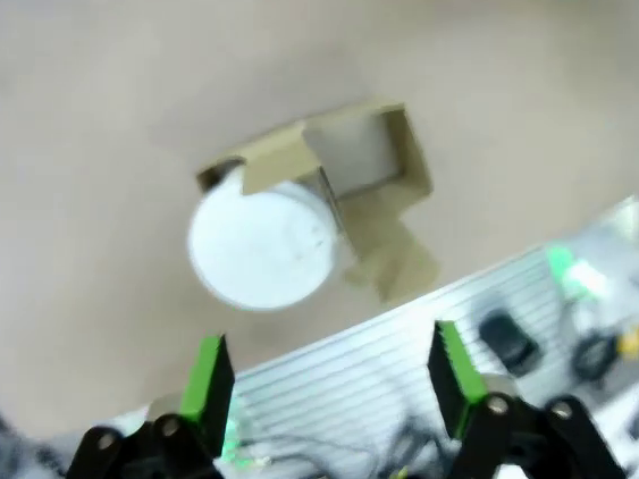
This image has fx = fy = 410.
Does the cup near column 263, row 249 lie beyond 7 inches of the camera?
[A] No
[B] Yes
B
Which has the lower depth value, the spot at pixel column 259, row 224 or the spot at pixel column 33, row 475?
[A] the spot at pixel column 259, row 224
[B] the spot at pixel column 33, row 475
A
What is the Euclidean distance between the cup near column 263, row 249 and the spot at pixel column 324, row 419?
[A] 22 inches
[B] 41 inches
A
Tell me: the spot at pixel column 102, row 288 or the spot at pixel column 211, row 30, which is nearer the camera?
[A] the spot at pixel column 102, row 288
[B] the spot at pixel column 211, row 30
B
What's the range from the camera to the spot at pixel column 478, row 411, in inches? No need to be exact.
4 inches
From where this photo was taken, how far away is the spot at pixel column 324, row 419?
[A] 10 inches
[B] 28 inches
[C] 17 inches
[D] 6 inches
B
